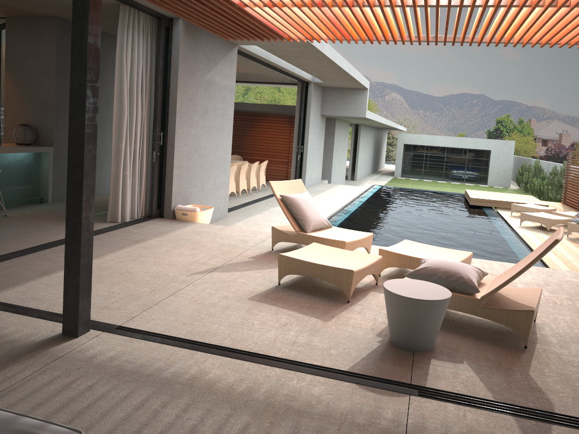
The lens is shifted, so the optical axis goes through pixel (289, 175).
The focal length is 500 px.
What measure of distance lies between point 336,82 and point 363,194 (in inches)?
136

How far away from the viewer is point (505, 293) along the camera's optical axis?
416 cm

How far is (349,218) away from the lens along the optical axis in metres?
10.5

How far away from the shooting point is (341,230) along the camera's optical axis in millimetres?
6109

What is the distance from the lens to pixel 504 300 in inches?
156

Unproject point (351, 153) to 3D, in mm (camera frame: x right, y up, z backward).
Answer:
(3277, 1107, -26211)

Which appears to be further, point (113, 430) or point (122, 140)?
point (122, 140)

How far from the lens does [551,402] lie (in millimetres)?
2871

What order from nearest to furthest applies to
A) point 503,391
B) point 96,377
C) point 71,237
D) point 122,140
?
point 96,377, point 503,391, point 71,237, point 122,140

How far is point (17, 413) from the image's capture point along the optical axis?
1715mm

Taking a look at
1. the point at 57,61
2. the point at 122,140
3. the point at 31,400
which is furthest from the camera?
the point at 57,61

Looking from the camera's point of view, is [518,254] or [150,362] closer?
[150,362]

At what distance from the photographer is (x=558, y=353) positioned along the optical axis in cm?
357

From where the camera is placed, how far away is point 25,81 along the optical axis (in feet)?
26.5

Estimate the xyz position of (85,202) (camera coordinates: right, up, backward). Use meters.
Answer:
(-1.30, -0.17, -3.17)

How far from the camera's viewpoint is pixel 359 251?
6.30m

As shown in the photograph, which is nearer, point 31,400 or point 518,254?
point 31,400

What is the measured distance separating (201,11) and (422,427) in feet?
16.3

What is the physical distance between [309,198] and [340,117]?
1258 cm

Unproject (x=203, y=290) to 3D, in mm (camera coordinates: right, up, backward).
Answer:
(-758, -1012, -4392)

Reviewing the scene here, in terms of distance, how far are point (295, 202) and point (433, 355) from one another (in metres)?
2.85

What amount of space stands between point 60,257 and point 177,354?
259 centimetres

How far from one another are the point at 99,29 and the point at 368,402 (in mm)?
2733
